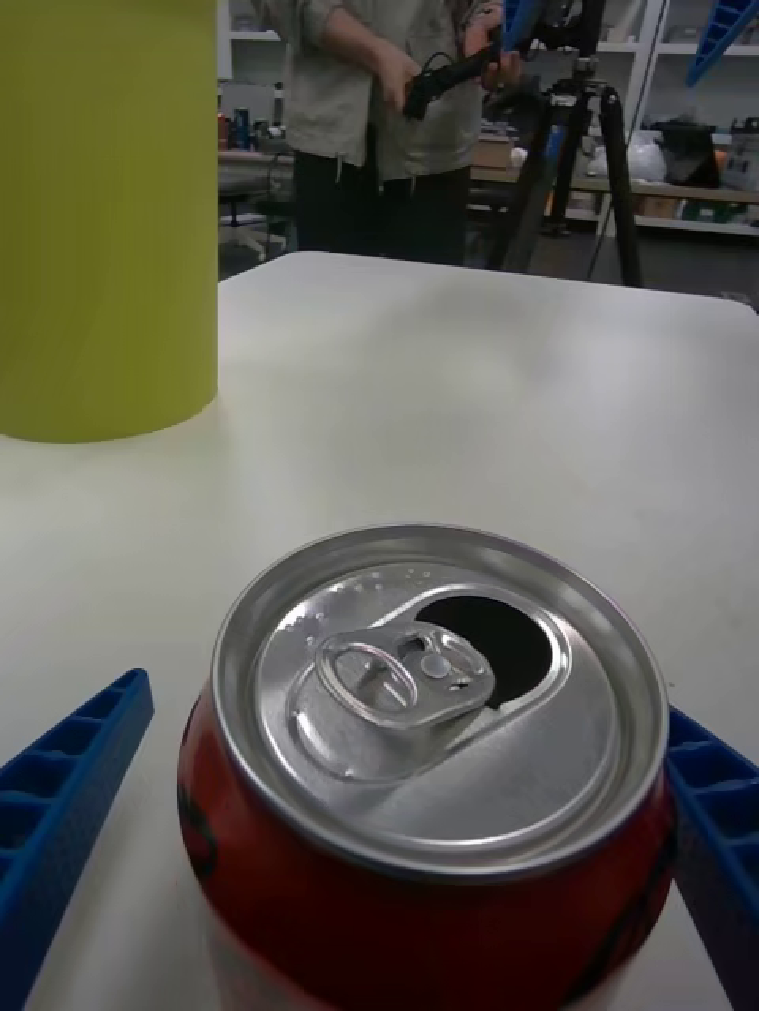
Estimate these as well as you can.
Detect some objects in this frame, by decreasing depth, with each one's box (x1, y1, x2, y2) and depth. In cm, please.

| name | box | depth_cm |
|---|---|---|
| black tripod | [487, 38, 644, 288] | 109.6 |
| yellow-green cylinder | [0, 0, 218, 442] | 29.4 |

